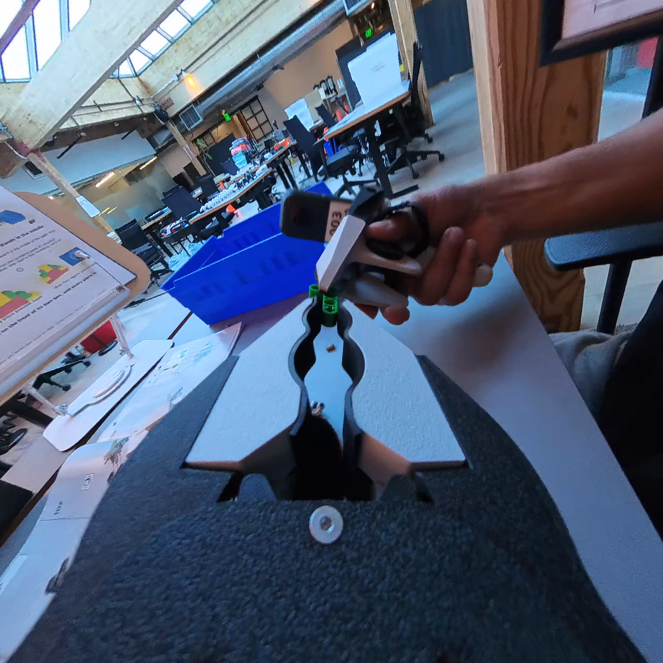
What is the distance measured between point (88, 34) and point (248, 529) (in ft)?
22.651

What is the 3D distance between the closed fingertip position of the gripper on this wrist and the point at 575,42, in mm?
528

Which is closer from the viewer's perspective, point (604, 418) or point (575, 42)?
point (604, 418)

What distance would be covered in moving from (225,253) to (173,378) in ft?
1.059

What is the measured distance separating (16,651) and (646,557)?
0.681 feet

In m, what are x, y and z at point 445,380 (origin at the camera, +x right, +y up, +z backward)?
(0.035, -0.015, -0.087)

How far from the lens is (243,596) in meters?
0.042

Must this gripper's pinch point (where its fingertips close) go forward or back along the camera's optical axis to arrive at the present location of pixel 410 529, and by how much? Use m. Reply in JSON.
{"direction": "back", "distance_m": 0.103}

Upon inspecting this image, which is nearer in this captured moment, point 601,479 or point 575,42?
point 601,479

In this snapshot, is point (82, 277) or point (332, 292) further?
point (82, 277)

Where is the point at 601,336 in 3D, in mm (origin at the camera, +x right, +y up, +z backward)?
(353, -6, -364)

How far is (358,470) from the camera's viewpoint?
0.642 ft

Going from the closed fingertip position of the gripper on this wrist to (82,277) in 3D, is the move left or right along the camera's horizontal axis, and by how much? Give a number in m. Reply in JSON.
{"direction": "left", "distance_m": 0.389}

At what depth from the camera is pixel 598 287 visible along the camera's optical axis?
1.057m

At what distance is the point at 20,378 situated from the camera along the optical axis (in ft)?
1.155

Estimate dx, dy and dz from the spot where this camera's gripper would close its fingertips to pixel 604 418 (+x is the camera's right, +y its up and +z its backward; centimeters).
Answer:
(22.3, -8.5, -7.5)

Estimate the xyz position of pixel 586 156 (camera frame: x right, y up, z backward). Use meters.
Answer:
(0.209, 0.143, -0.228)

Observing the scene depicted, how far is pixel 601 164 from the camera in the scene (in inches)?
8.79

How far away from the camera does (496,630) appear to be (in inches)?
1.53

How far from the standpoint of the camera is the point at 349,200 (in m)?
0.267

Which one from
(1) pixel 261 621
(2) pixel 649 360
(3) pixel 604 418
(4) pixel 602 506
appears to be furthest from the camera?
(3) pixel 604 418

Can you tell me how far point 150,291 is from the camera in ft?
14.983

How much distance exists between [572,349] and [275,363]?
408 millimetres

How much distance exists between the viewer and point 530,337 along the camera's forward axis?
0.222m

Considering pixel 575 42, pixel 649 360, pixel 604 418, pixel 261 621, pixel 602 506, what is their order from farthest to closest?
pixel 575 42, pixel 604 418, pixel 649 360, pixel 602 506, pixel 261 621

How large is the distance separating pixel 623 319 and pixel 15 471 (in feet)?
5.168

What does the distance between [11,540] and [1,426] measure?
3763 millimetres
